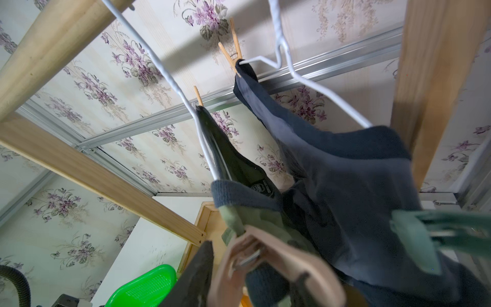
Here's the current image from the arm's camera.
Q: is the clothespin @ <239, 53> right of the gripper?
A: No
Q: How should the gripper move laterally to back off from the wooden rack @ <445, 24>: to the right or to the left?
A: Left
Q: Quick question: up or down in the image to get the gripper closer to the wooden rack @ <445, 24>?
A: Up
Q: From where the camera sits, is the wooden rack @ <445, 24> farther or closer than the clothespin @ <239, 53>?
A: Closer
